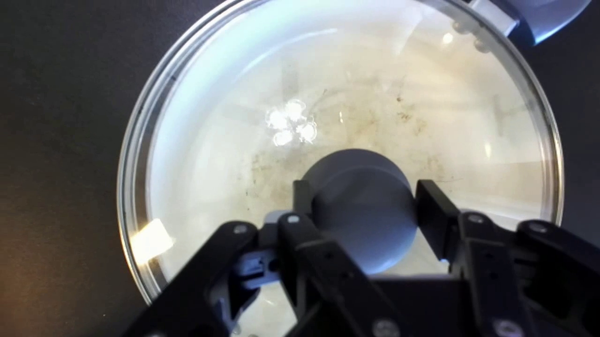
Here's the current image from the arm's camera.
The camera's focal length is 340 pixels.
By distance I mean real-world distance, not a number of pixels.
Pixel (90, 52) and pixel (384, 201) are 259 mm apart.
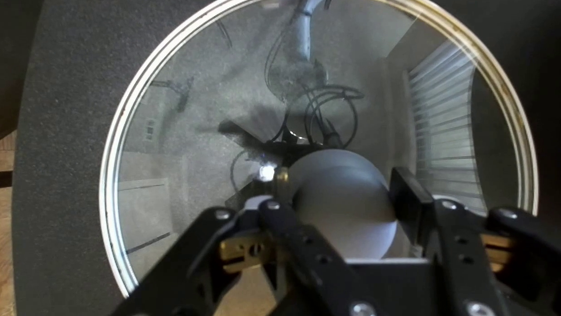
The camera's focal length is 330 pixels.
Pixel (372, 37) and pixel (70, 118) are 190 mm apart.
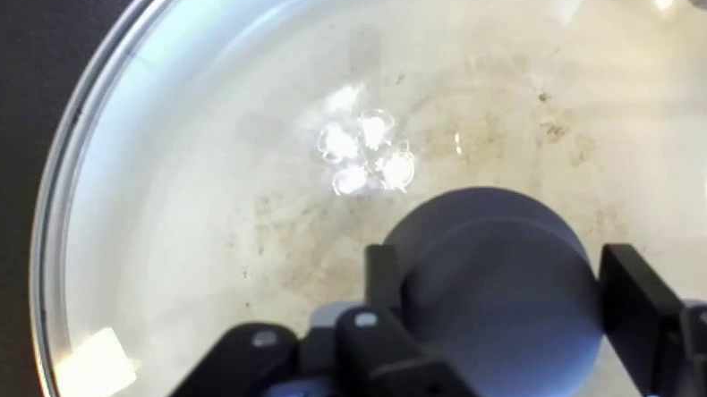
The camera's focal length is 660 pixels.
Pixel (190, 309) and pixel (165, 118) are 66 mm apart.
